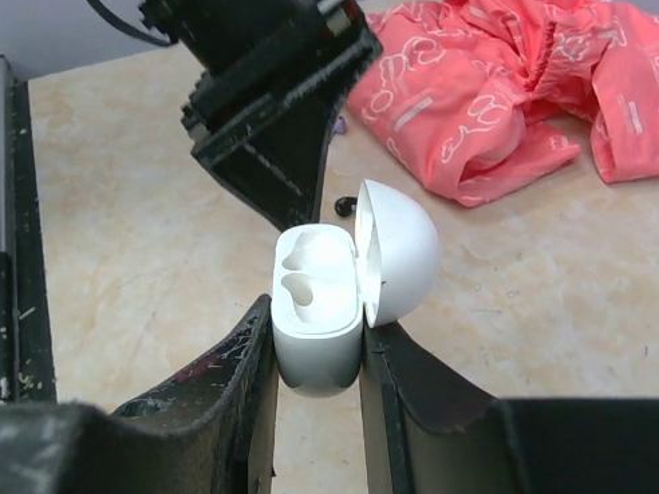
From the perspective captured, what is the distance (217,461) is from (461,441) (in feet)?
0.12

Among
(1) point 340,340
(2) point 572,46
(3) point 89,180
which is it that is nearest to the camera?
(1) point 340,340

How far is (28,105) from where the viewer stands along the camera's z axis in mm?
598

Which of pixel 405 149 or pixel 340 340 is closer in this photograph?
pixel 340 340

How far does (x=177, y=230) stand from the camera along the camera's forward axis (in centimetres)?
43.6

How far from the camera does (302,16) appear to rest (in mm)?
219

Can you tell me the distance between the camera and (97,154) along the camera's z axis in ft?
1.68

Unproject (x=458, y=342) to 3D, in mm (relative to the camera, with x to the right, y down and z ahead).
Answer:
(87, 64, 353)

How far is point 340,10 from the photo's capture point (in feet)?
0.72

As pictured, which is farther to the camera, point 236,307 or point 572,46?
point 572,46

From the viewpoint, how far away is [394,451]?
7.0 centimetres

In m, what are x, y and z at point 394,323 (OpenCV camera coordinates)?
(0.015, 0.017, 0.120)

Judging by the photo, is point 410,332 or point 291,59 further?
point 410,332

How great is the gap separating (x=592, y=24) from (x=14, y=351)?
0.51m

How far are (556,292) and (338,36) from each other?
0.25m

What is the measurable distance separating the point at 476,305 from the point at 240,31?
244mm

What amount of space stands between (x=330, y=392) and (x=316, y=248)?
36 mm

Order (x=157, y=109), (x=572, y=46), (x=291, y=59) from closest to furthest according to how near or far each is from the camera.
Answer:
(x=291, y=59) < (x=572, y=46) < (x=157, y=109)

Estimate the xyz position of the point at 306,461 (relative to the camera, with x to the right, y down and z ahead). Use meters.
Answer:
(-0.013, 0.124, 0.305)

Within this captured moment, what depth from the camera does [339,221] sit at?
43.2cm

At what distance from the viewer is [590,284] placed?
0.38 m

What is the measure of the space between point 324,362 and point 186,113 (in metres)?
0.17

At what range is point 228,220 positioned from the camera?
1.450 feet
